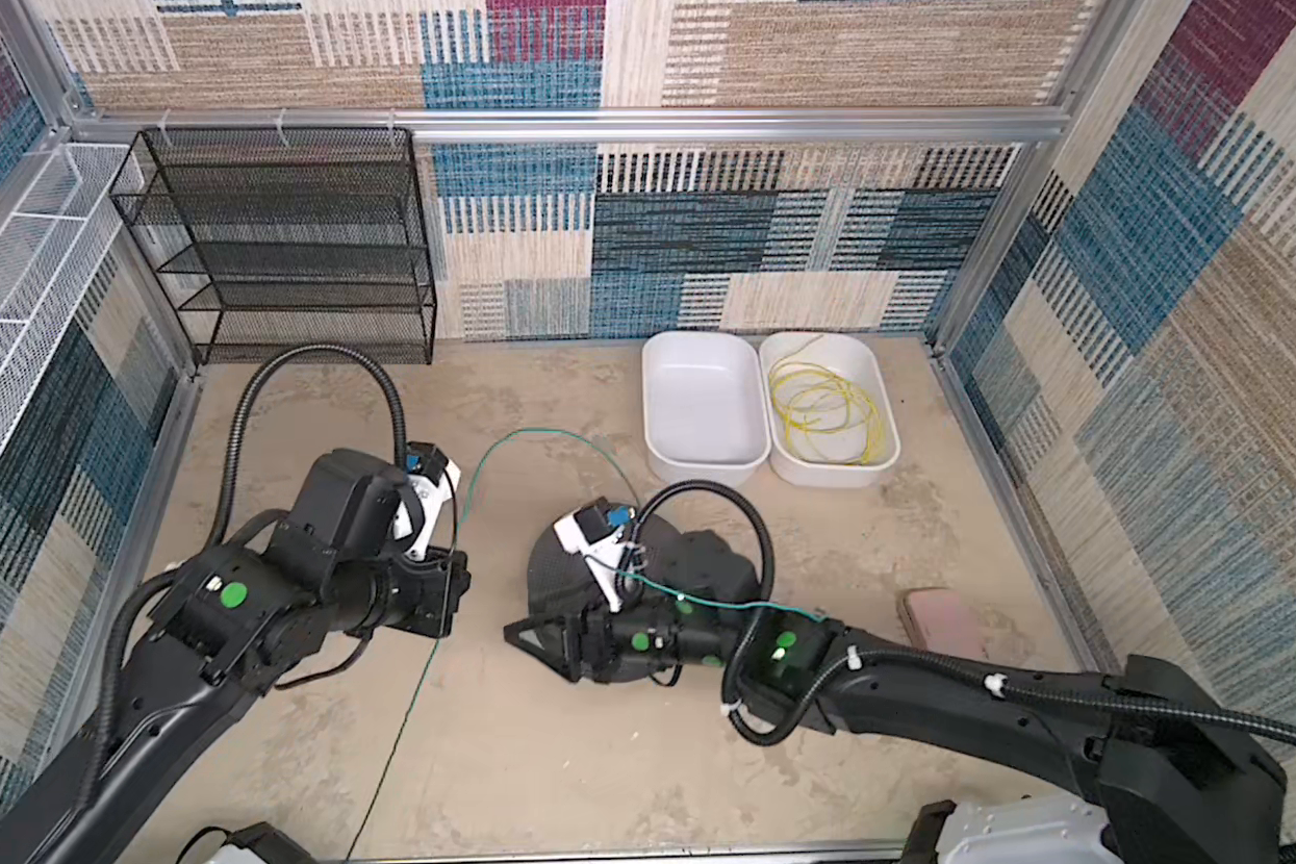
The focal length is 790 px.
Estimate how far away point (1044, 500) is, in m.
1.058
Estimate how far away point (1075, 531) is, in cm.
99.2
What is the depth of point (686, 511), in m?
1.042
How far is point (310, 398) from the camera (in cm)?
117.7
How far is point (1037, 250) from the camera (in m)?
1.057
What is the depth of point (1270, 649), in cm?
72.6
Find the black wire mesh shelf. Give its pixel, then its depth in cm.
(265, 246), 112.7 cm
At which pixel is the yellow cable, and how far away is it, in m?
(827, 417), 1.138 m
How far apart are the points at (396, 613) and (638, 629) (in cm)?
20.9
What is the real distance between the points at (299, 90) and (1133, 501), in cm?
108.0
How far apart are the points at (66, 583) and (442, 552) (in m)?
0.587
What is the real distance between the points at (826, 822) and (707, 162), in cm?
79.7
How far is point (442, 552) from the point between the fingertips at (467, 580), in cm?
10.2
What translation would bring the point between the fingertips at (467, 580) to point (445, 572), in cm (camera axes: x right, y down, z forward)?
-0.8, -2.7, -10.5
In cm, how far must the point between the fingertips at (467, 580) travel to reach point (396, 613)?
12.6
